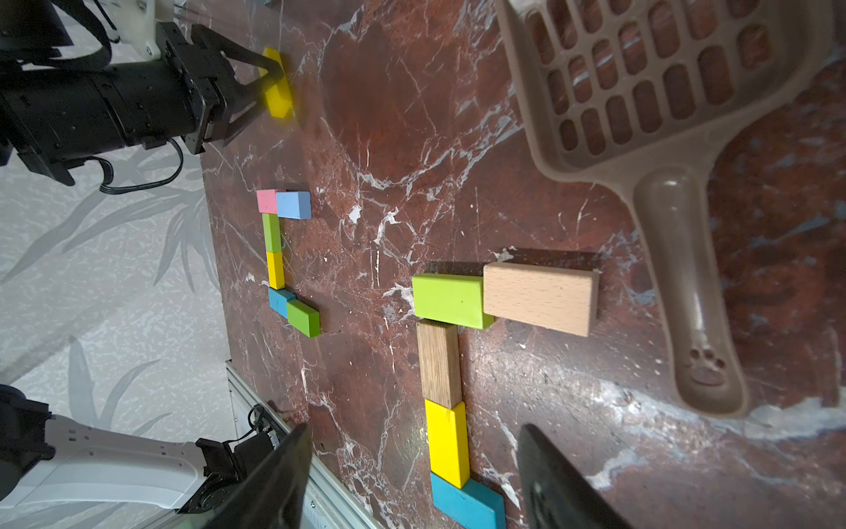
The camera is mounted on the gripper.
Distance, please: fingertips to the brown slotted scoop. Report lengths in centimetres. Answer in a sentence.
The gap is 16.5 centimetres.

gripper has to go left to reach the end yellow block at pixel x=444, y=421?
No

How far is it, along the gripper's heading, from the fingertips to the end yellow block at pixel x=444, y=421 in centimetres? Tell me briefly.
9.2 centimetres more.

